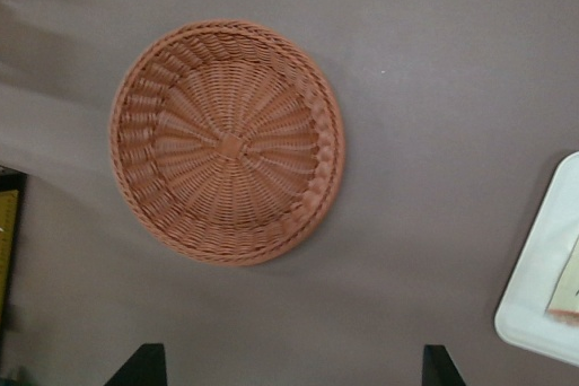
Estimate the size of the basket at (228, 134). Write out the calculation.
True span ≈ 28.9 cm
Opposite edges: (227, 22), (227, 264)
Span in pixels = 264 - 22 = 242 px
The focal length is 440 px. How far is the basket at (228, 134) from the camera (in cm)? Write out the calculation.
Distance from the camera = focal length · true span / span in pixels = 440 · 28.9 / 242 = 52.5 cm
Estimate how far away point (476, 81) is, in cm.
53.5
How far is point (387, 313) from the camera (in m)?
0.599
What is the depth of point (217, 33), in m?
0.510
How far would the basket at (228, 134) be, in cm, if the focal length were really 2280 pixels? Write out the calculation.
Distance from the camera = focal length · true span / span in pixels = 2280 · 28.9 / 242 = 272.3 cm
